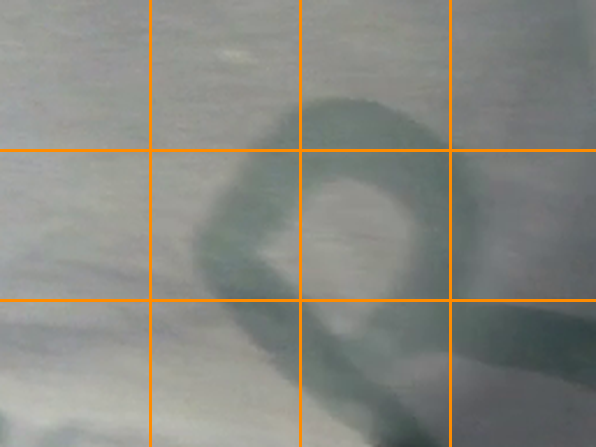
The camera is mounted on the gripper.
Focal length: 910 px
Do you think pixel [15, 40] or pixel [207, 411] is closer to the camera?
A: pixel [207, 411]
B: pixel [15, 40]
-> B: pixel [15, 40]
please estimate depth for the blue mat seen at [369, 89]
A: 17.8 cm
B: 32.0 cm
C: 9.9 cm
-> C: 9.9 cm
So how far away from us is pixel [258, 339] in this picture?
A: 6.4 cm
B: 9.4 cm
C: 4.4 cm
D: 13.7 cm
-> D: 13.7 cm
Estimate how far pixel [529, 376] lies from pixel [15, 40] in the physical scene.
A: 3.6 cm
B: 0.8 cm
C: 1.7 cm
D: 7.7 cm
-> D: 7.7 cm
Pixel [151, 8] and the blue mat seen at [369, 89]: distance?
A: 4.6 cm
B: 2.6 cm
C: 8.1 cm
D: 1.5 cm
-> B: 2.6 cm
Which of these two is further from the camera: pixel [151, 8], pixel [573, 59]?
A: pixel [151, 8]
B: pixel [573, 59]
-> A: pixel [151, 8]
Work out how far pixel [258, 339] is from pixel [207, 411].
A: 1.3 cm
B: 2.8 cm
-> B: 2.8 cm
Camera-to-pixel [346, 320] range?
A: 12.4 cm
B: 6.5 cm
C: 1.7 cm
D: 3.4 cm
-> A: 12.4 cm
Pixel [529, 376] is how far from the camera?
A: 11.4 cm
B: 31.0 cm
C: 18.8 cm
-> A: 11.4 cm
